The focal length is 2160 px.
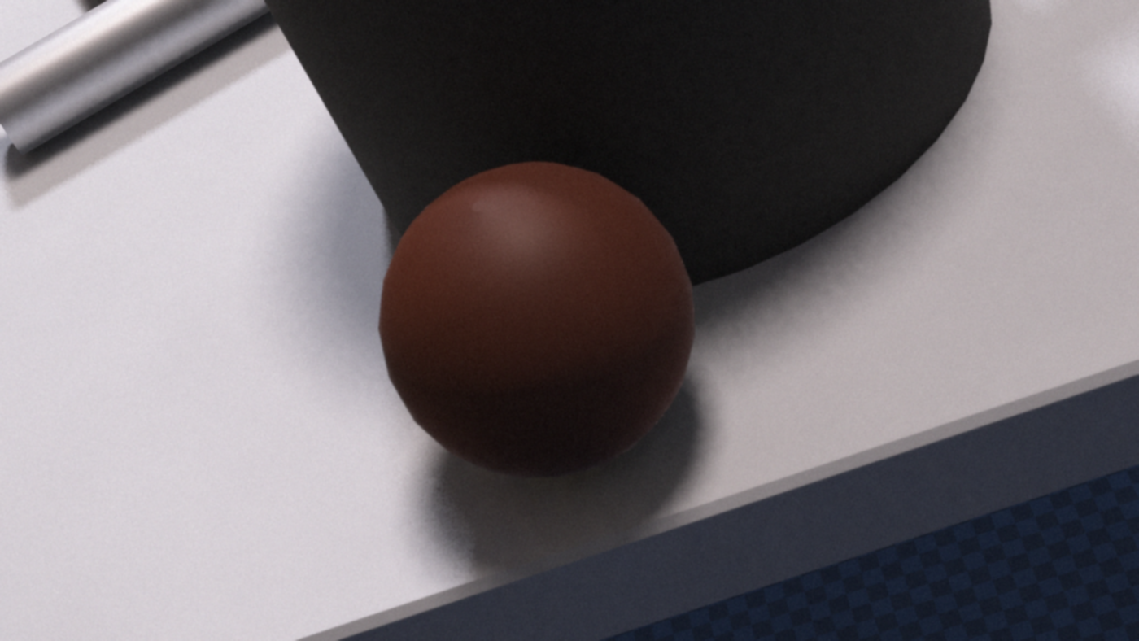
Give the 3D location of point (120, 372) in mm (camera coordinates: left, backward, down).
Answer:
(114, -551, 13)

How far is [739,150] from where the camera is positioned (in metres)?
0.476

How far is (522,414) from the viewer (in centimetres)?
43.0

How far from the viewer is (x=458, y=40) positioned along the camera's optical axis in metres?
0.455

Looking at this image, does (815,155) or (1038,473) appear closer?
(1038,473)

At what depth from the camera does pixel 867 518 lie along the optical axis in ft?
1.496

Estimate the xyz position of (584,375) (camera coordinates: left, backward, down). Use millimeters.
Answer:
(-3, -428, 11)

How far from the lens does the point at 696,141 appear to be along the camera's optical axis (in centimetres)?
47.1

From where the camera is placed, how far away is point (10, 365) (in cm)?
57.0

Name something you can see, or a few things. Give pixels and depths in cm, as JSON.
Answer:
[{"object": "ball", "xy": [536, 320], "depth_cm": 42.4}]

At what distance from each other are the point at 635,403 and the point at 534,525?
43 mm

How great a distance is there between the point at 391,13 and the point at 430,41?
1.0 cm

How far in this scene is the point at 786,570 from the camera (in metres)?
0.464

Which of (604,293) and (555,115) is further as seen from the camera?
(555,115)

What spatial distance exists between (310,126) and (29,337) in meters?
0.096

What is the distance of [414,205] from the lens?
514 millimetres

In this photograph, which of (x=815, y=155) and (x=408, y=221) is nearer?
(x=815, y=155)

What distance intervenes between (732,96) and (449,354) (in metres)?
0.088
